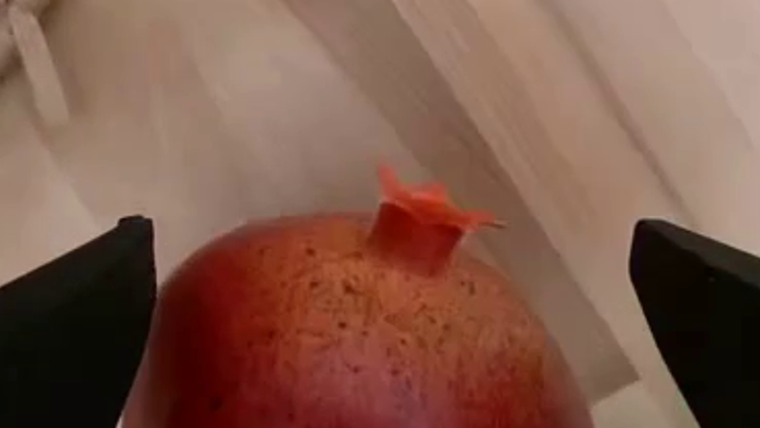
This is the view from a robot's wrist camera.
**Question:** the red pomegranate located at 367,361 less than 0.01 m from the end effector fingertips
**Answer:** No.

